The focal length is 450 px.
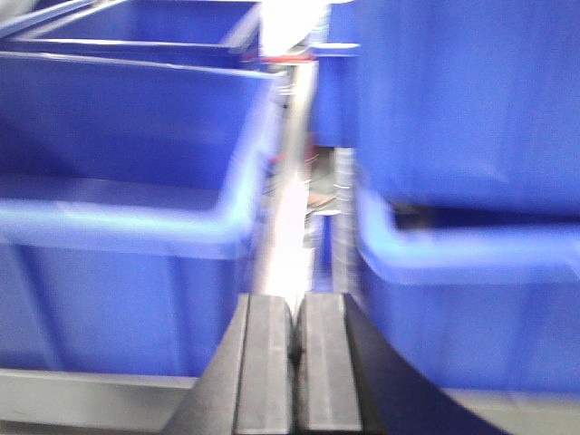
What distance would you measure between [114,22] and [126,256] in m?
0.839

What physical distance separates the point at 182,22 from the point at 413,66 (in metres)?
0.845

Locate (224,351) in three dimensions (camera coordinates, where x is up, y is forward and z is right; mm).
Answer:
(-31, 92, -13)

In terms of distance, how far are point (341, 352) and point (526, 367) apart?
28.7 cm

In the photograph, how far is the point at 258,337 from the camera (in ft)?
0.311

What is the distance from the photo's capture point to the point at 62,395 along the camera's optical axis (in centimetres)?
35.5

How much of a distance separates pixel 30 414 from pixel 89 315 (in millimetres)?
124

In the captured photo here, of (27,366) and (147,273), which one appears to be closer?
(147,273)

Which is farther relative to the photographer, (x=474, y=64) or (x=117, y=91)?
(x=117, y=91)

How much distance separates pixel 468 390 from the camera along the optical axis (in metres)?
0.332

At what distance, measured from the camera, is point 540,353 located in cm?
30.9

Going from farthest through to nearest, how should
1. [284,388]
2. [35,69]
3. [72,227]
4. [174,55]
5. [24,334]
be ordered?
[174,55] → [35,69] → [24,334] → [72,227] → [284,388]

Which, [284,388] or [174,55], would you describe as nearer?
[284,388]

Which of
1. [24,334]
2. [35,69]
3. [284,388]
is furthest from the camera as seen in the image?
[35,69]

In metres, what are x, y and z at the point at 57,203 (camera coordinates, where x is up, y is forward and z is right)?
(-0.001, 0.578, -0.297)

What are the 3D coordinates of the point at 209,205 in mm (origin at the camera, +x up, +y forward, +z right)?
(-3, 573, -102)

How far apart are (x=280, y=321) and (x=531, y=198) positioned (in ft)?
0.965

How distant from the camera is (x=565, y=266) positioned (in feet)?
0.863

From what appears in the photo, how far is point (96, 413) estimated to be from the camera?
14.17 inches

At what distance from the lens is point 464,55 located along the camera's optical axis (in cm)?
27.2

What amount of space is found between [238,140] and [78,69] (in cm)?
20.5

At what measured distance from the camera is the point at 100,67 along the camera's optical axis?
1.748 ft

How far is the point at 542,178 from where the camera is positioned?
1.020 feet
